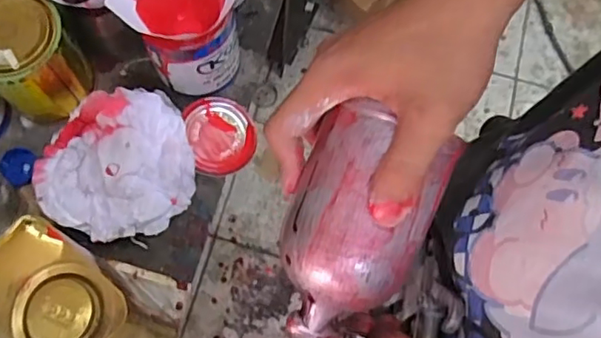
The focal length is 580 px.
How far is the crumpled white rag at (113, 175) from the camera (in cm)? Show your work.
Edge pixels: (33, 170), (195, 169)
Actual size ≈ 18.1 cm
Size in pixels = √((195 − 33)² + (170 − 169)²) = 162 px
Distance from the camera = focal length × actual size / size in pixels = 580 × 18.1 / 162 = 64.8 cm
